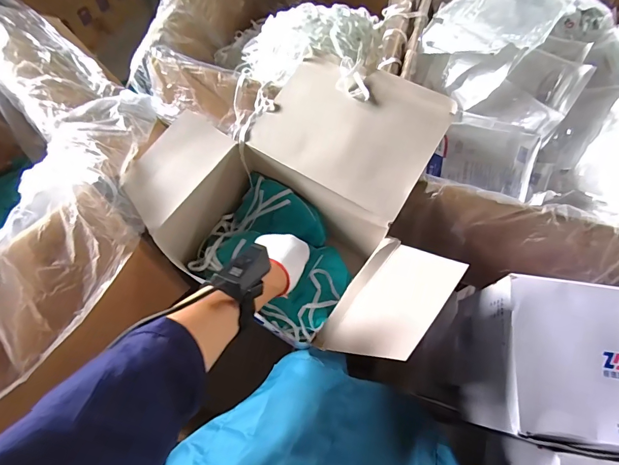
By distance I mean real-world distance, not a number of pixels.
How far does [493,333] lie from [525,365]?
6.4 centimetres

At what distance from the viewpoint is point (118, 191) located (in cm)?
53.2

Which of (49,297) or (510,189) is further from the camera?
(510,189)

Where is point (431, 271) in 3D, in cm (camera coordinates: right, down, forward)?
(15.6, 5.0, 48.1)

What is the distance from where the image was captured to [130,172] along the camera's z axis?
1.811ft

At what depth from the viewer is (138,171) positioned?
547 millimetres

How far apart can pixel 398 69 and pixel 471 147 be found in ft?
0.592

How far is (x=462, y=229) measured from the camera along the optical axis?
556mm

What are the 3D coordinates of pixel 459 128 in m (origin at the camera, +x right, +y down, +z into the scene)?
(0.244, -0.169, 0.612)

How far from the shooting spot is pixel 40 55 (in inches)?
26.34

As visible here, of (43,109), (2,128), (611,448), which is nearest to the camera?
(611,448)

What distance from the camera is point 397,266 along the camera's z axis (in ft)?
1.667

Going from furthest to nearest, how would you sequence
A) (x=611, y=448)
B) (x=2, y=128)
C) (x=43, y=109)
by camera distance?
(x=2, y=128), (x=43, y=109), (x=611, y=448)

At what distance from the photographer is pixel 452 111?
54.2cm

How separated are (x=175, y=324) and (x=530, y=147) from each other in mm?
578

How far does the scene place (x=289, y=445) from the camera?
43.6 cm

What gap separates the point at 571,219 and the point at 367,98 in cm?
32.9

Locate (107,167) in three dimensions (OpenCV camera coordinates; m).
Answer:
(-0.282, -0.091, 0.525)

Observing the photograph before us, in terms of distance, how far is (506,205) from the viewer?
20.27 inches

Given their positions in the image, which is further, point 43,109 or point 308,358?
point 43,109

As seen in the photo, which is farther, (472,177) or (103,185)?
(472,177)

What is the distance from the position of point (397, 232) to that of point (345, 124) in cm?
18.1

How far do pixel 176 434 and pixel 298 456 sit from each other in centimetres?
18.9
